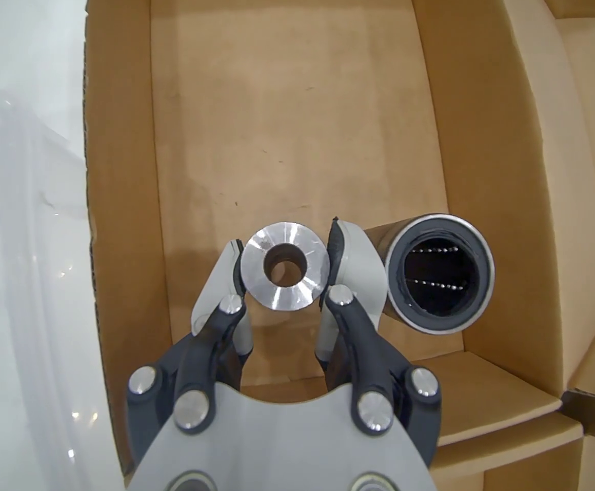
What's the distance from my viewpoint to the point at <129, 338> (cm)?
10.9
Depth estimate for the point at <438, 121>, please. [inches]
6.9
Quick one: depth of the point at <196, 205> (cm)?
16.1
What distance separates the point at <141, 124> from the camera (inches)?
5.6
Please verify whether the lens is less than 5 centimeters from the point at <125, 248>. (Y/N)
N
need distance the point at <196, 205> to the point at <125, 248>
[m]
0.055
